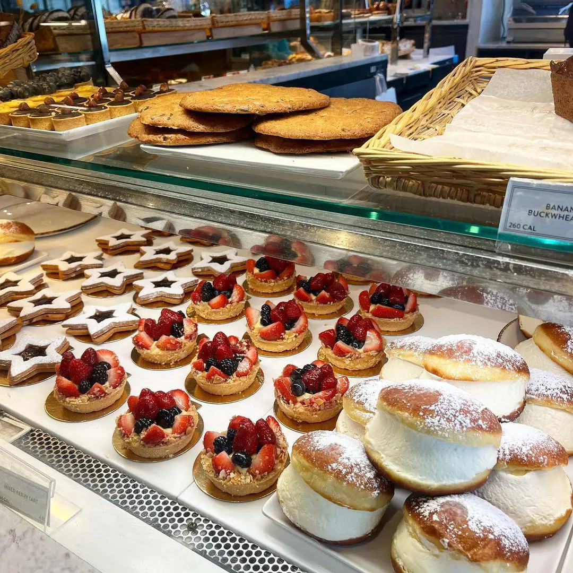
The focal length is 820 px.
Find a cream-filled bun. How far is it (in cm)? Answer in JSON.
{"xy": [432, 437], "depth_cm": 59.1}
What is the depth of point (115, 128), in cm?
80.0
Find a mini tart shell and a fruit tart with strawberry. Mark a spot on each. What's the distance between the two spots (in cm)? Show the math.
Mini tart shell: pixel (241, 485), depth ≈ 72.9 cm
Fruit tart with strawberry: pixel (245, 456), depth ≈ 73.5 cm
Offset in the image plane ≈ 2.5 cm
Depth offset = 73.5 - 72.9 = 0.6 cm
Distance = sqrt(offset in the image plane^2 + depth offset^2) = sqrt(2.5^2 + 0.6^2) = 2.6 cm
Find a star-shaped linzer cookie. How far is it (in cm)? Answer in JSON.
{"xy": [45, 306], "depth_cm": 103.2}
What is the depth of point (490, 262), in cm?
54.9
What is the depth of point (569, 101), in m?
0.63
